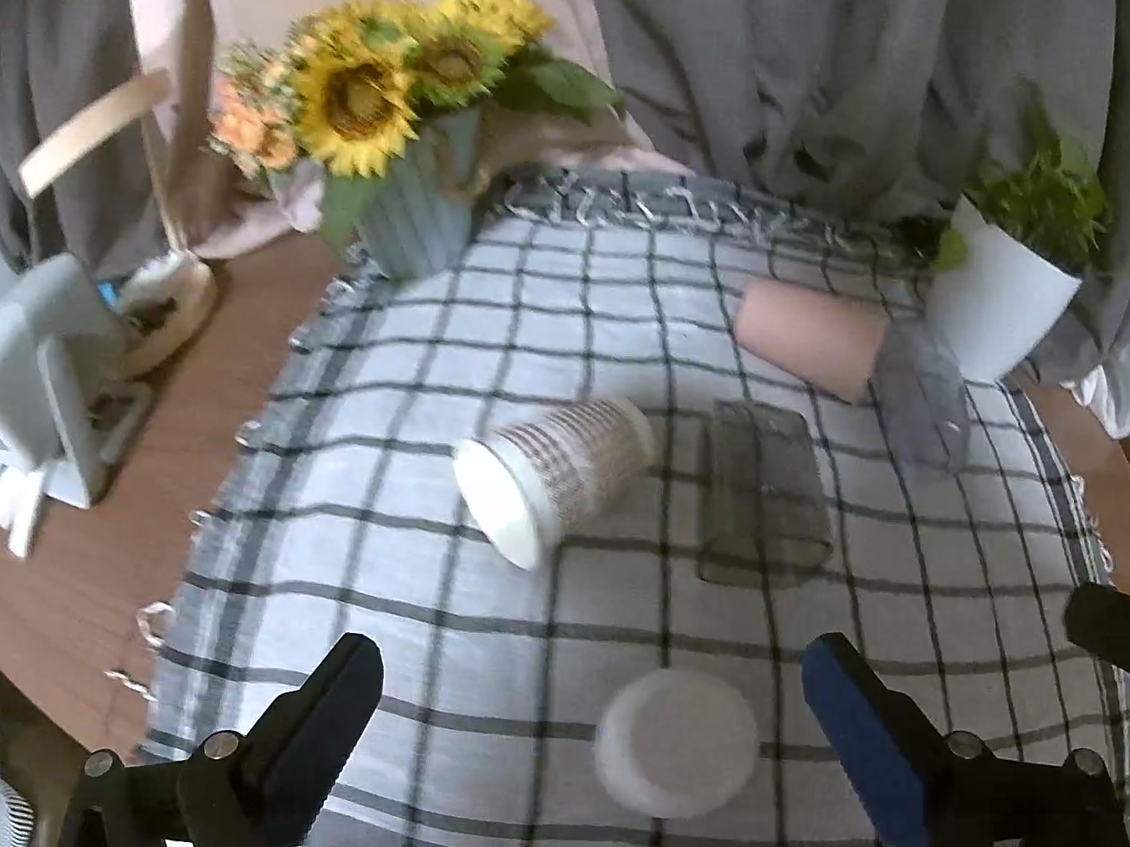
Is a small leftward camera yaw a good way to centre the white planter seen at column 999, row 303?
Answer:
No
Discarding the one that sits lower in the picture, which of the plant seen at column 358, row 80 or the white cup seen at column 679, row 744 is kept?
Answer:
The plant
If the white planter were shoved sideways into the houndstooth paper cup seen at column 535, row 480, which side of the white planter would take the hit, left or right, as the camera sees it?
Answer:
Left
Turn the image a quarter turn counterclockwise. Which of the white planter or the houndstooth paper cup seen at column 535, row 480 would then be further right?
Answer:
The houndstooth paper cup
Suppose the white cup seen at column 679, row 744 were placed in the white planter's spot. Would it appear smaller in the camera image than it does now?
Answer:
Yes
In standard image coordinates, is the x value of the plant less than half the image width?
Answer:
Yes
